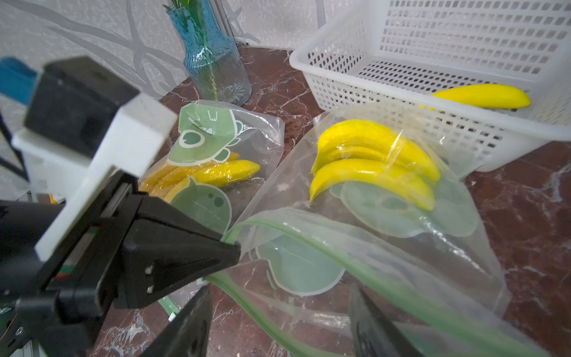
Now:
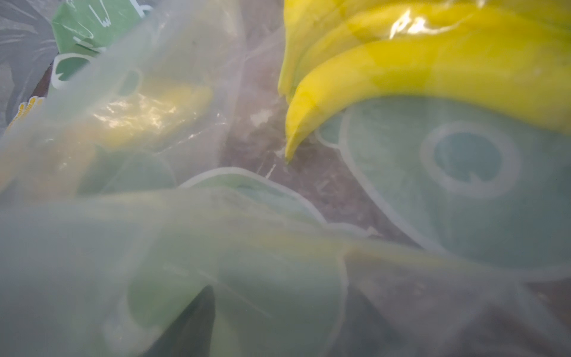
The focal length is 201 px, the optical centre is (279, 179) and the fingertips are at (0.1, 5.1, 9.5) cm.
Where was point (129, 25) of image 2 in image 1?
[226, 124]
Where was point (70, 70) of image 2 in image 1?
[190, 139]
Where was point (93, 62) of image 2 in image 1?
[202, 137]
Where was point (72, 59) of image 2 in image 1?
[191, 133]
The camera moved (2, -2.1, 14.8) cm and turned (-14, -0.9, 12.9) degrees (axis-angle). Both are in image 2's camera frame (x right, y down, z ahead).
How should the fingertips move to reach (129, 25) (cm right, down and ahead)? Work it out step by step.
In image 1: (226, 124)
Lens distortion: small
Corrected for the turn = (226, 124) rotated by (14, 0.9, -12.9) degrees = (207, 82)
Disparity in x = 207 - 129 = 78 px
Pixels from centre = 207 - 279 = -72 px
Depth = (focal length × move right - pixels from centre × move ahead) / disparity = (201 × 2 - (-72) × 14.8) / 78 = (402 - (-1065.6)) / 78 = 1467.6 / 78 = 18.8 cm
Right of the camera ≈ -14.0 cm
Down from the camera ≈ -13.5 cm
From the fingertips = (right, down, depth) - fingertips = (-14.0, -13.5, 18.8) - (0.1, 5.1, 9.5) = (-14.1, -18.6, 9.3) cm
Would closing now pinch that exact spot? no
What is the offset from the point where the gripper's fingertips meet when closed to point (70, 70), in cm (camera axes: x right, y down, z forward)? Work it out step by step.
In image 1: (190, 139)
Lens distortion: small
Corrected for the turn = (190, 139) rotated by (14, 0.9, -12.9) degrees = (175, 108)
Disparity in x = 175 - 70 = 105 px
Pixels from centre = 175 - 279 = -104 px
Depth = (focal length × move right - pixels from centre × move ahead) / disparity = (201 × 2 - (-104) × 14.8) / 105 = (402 - (-1539.2)) / 105 = 1941.2 / 105 = 18.5 cm
Right of the camera ≈ -19.2 cm
Down from the camera ≈ -9.4 cm
From the fingertips = (right, down, depth) - fingertips = (-19.2, -9.4, 18.5) - (0.1, 5.1, 9.5) = (-19.3, -14.5, 9.0) cm
Would closing now pinch that exact spot? no
